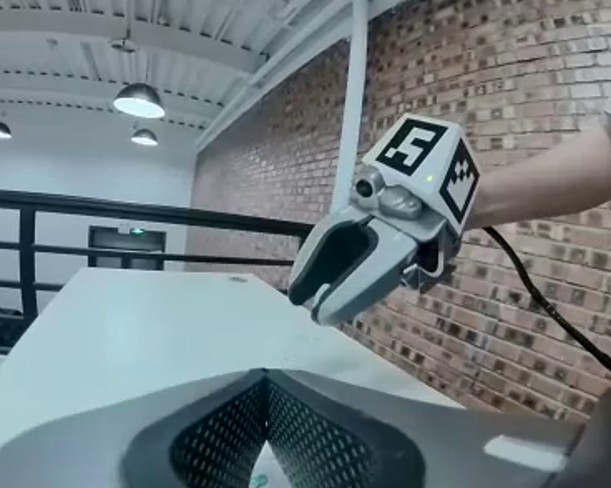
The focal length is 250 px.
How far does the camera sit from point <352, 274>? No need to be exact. 0.2m
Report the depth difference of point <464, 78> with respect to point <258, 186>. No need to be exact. -1.6m
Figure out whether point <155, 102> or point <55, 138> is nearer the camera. Point <155, 102>
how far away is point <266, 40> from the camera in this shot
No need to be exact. 2.4m
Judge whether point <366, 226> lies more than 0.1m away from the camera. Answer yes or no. Yes
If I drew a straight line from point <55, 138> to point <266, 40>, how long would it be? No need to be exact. 4.8m
